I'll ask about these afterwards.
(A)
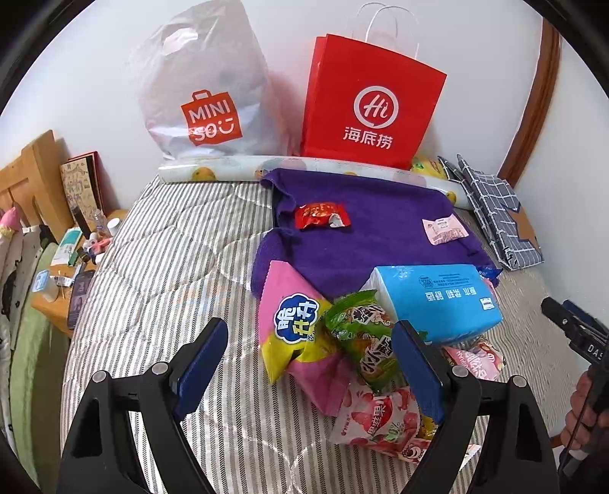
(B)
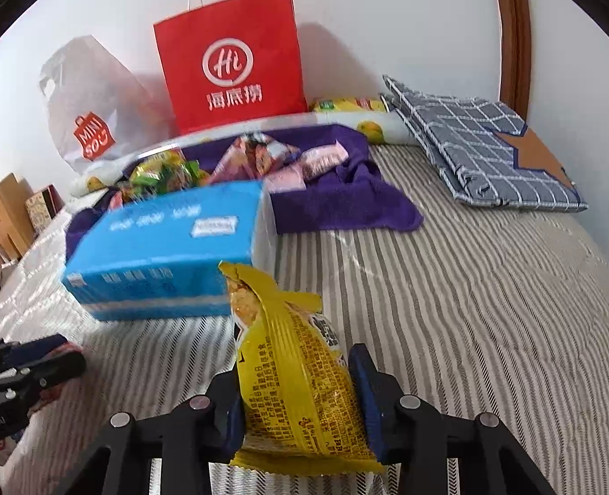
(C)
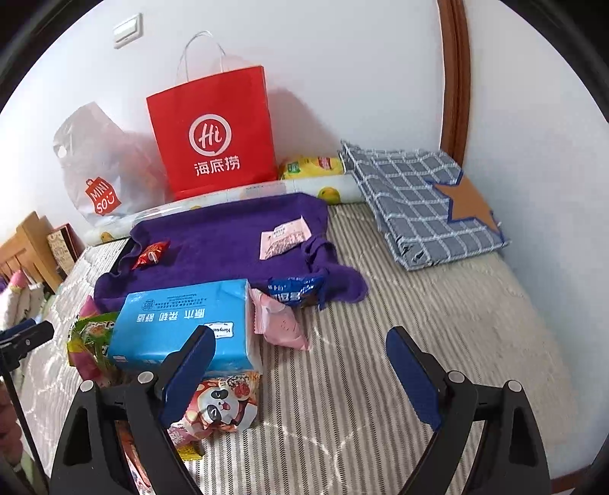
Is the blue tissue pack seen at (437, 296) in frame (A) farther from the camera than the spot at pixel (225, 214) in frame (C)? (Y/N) N
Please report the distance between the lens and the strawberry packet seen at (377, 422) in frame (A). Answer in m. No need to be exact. 0.14
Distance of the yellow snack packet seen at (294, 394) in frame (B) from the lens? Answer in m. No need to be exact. 0.08
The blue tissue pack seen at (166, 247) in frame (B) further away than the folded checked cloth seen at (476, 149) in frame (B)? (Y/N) N
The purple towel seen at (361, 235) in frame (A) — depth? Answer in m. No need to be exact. 0.32
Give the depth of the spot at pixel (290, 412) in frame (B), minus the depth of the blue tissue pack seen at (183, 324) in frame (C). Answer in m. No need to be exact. -0.11
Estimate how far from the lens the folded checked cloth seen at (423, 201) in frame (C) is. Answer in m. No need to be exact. 0.36
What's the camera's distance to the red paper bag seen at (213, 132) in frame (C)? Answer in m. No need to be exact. 0.36
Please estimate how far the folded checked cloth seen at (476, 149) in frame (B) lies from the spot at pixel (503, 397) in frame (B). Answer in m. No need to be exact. 0.31
